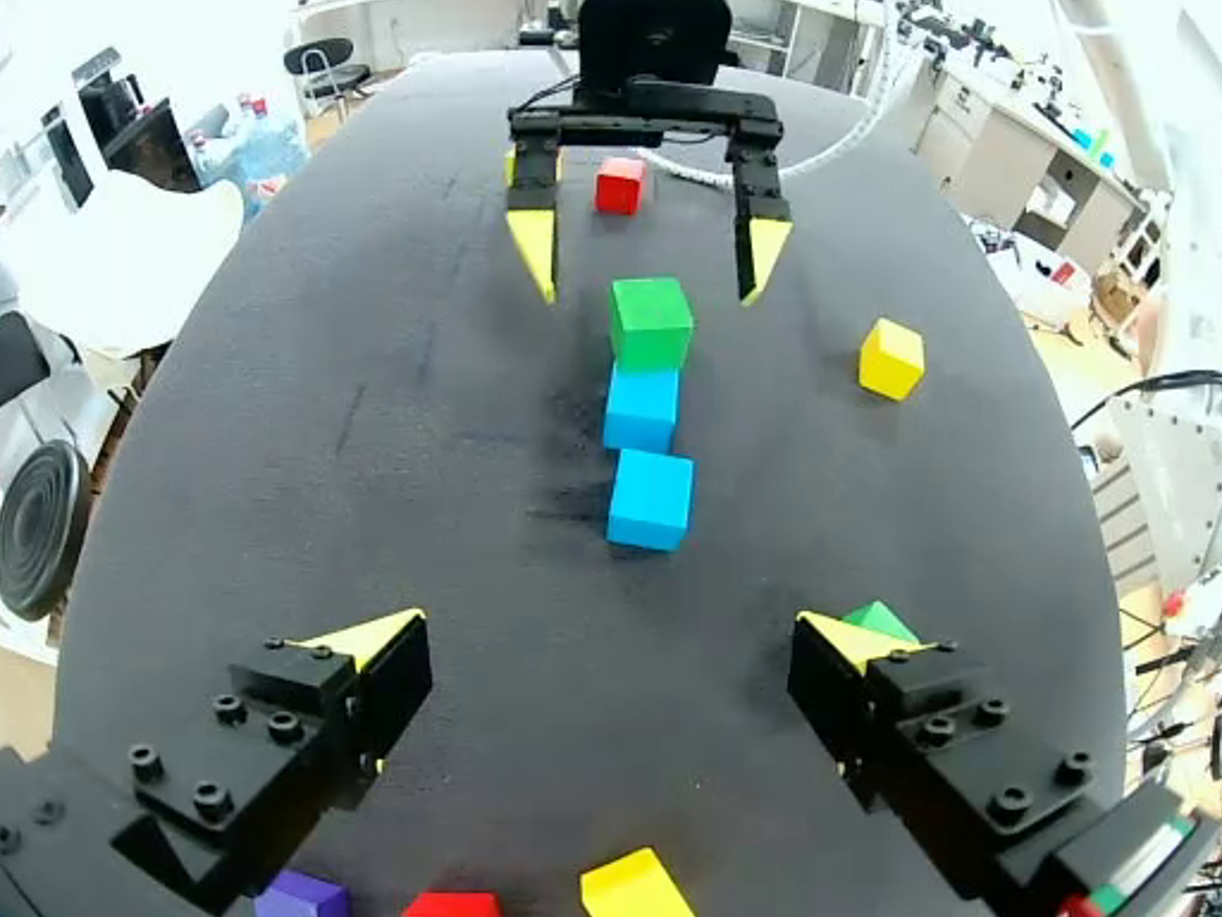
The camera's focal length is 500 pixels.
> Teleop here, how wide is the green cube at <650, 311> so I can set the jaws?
Roughly 34 millimetres
